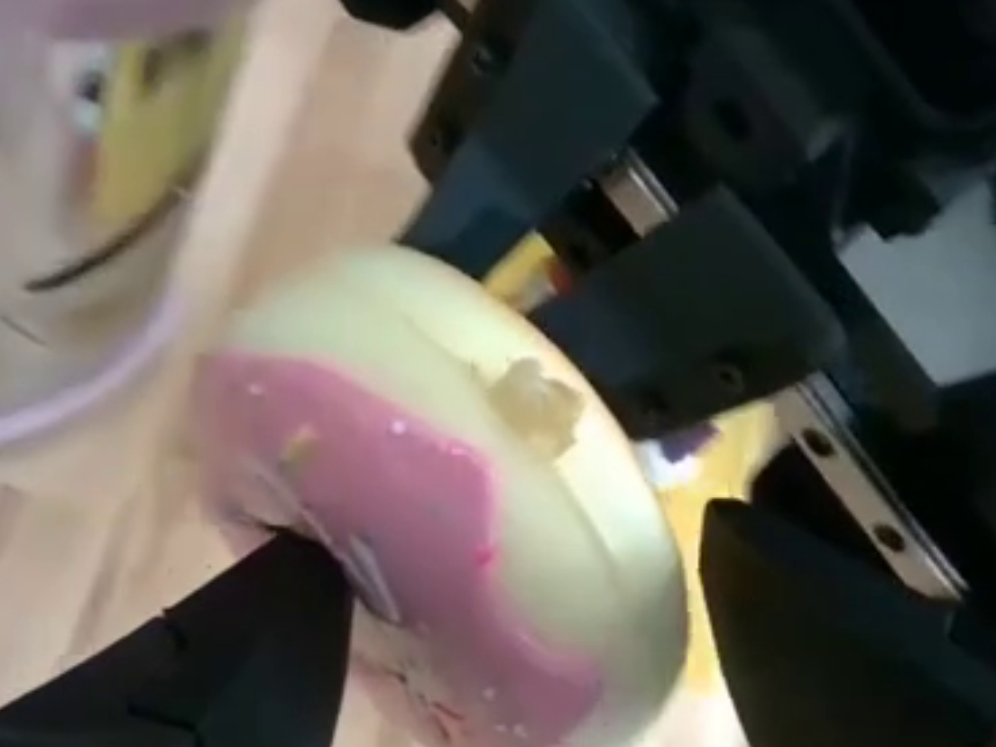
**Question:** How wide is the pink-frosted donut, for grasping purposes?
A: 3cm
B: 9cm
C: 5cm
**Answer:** A

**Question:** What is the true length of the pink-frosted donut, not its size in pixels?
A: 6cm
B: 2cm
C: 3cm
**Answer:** A

